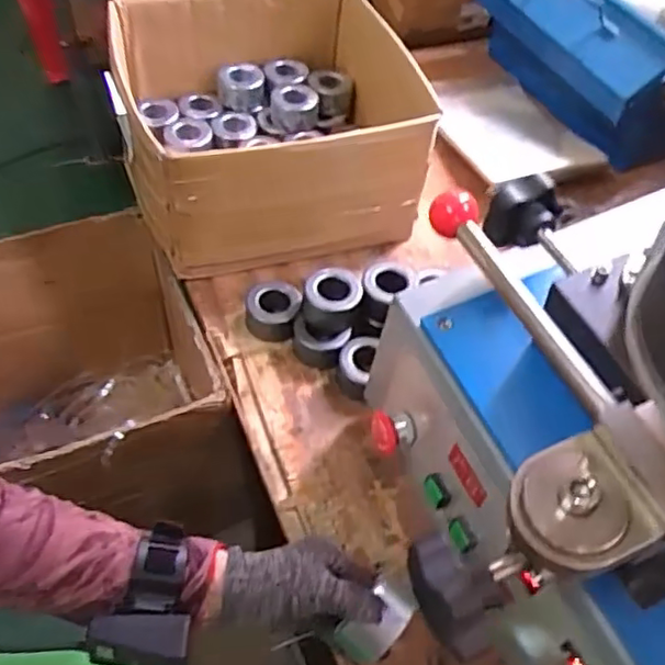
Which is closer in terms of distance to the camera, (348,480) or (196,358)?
(348,480)

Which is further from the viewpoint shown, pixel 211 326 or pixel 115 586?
pixel 211 326

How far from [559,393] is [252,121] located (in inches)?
23.13

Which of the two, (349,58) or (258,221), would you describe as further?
(349,58)

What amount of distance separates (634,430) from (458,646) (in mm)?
142

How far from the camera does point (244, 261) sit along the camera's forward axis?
0.787 meters

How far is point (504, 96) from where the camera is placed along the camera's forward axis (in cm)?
105.9

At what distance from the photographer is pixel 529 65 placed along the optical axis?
1041 millimetres

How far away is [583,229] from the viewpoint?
609mm

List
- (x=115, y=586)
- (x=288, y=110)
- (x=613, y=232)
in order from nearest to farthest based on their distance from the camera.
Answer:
(x=115, y=586) → (x=613, y=232) → (x=288, y=110)

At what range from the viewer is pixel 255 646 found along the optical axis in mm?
1109

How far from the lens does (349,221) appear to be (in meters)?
0.786

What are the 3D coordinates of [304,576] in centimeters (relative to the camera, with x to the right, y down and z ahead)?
(-2.1, 17.9, 49.7)

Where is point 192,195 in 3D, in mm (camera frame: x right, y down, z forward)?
(-142, -139, 686)

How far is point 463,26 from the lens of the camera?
3.801 ft

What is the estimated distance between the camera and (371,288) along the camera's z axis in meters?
0.718

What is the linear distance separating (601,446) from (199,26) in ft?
2.666

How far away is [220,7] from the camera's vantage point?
0.884 meters

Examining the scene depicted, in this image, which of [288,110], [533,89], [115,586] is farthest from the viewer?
[533,89]

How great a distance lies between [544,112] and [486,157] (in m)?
0.186

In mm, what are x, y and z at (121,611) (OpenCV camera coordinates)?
(-151, 199, 483)

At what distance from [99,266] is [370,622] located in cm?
57.0

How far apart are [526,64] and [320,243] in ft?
1.653
